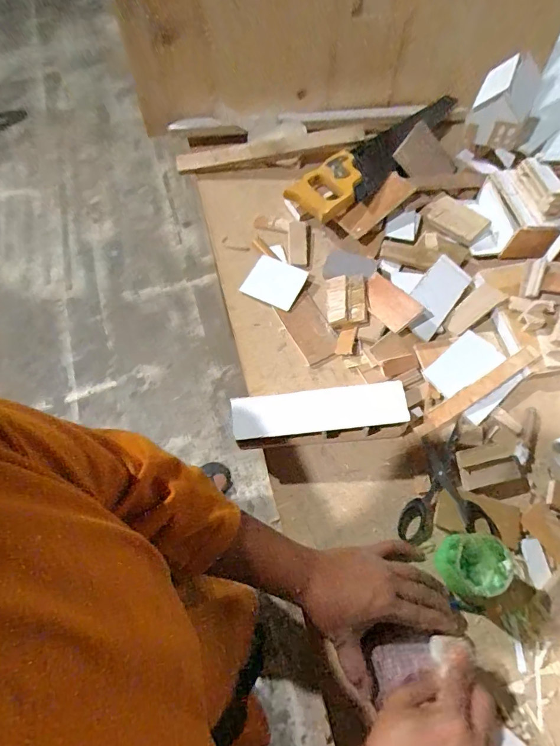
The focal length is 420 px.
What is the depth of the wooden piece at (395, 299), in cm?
56.2
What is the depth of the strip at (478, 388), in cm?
52.5
